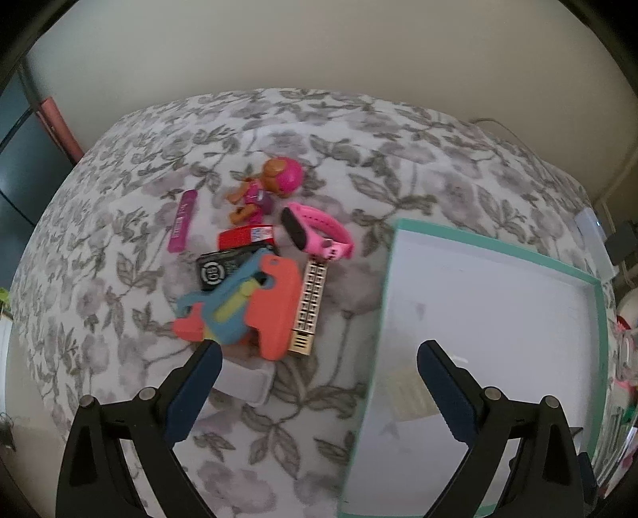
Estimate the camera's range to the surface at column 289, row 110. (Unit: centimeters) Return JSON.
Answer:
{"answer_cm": 32.8}
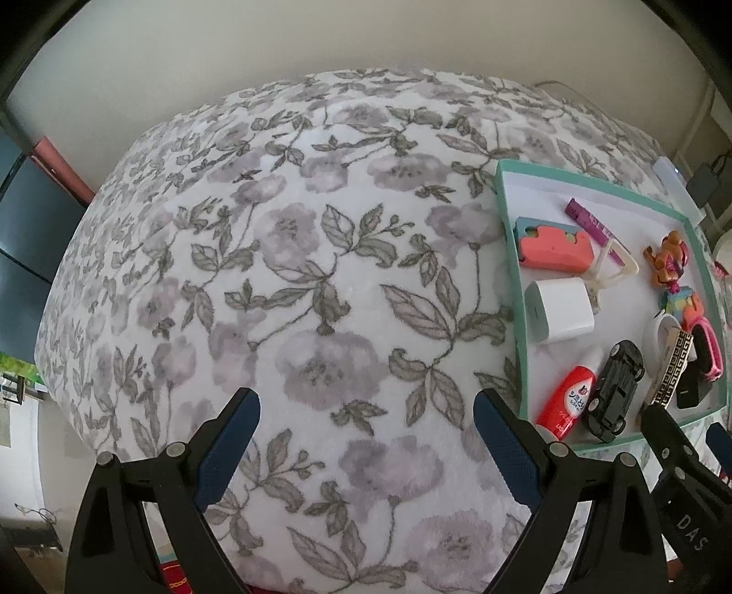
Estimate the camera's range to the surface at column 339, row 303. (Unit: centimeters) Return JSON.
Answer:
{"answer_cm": 21.1}
